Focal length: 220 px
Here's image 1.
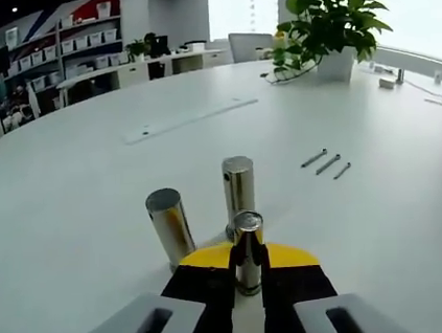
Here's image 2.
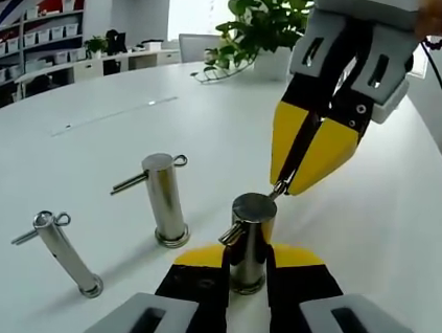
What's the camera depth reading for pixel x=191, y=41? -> 59.6 in
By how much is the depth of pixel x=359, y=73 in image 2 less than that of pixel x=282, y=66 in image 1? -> 19.7 in
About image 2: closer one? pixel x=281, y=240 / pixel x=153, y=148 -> pixel x=281, y=240
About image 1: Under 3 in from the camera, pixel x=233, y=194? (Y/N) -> N
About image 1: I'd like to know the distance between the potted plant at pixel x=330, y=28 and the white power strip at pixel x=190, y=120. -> 22.0 in
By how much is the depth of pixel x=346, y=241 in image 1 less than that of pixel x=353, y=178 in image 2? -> 3.1 in
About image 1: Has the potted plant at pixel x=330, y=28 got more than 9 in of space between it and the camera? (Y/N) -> Y
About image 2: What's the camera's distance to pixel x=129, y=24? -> 184.1 in
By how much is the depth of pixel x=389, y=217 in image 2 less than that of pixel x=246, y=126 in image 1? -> 7.4 in
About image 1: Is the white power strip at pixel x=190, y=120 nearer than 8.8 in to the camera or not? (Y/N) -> N
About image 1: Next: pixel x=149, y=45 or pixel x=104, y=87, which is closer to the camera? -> pixel x=149, y=45
